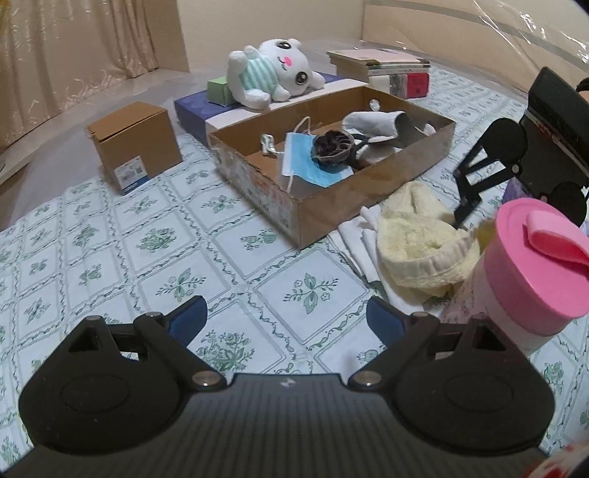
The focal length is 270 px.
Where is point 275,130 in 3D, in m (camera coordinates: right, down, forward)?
(-0.019, -0.168, 0.428)

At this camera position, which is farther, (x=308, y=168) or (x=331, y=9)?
(x=331, y=9)

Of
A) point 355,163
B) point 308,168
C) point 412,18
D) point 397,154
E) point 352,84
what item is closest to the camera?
point 397,154

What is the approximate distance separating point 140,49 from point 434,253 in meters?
1.931

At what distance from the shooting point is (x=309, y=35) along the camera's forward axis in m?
1.279

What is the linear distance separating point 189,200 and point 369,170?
235 millimetres

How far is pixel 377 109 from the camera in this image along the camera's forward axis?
487 millimetres

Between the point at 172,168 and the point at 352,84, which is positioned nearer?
the point at 172,168

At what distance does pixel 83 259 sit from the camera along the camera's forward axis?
0.947 ft

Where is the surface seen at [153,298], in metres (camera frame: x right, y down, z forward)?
(-0.135, 0.066, 0.250)

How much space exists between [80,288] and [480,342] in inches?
14.41

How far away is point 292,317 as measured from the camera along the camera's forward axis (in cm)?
23.1

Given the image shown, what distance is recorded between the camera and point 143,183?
403 mm

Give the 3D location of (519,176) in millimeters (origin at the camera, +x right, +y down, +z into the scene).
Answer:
(209, -51, 177)

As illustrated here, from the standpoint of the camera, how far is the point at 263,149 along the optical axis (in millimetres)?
430

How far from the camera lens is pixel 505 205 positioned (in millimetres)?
130

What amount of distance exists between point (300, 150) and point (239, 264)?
191mm

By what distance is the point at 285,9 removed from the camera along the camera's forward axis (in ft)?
3.597

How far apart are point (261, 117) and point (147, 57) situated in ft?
5.222

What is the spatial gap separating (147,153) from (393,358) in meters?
0.436

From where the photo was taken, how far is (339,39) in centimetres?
140.2

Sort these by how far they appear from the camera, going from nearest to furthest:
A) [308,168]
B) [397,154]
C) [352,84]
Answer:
[397,154] → [308,168] → [352,84]

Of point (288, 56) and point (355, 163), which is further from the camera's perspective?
point (288, 56)
